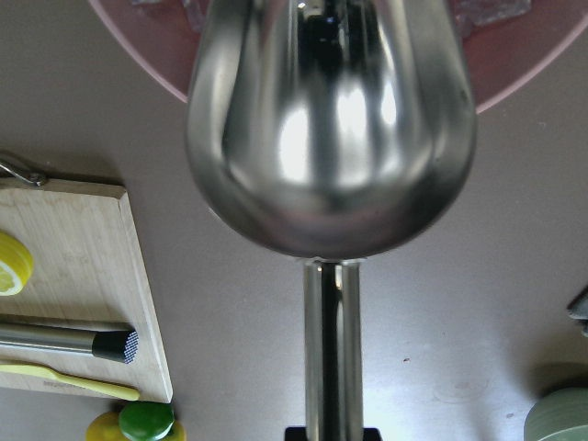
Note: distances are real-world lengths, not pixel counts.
How far off is the spot at x=64, y=239 from the spot at x=539, y=309?
42.8 centimetres

In the actual world, the spot at x=534, y=253 is how far from the spot at x=555, y=282?
4.7 centimetres

Depth reading at the spot at x=442, y=304?
40.2 centimetres

Please tell me the depth of the spot at x=555, y=282 as seen from the camera.
37.5 centimetres

Please report the distance between the lens and the spot at x=534, y=253.
35.3 centimetres

Estimate the distance from the camera to the spot at x=539, y=309.
39.9 centimetres

Using depth, how far is the spot at x=150, y=51 from the spot at x=545, y=241?
32.4 centimetres

Is the spot at x=64, y=239 nearer to the point the photo was taken from than the spot at x=150, y=51?
No

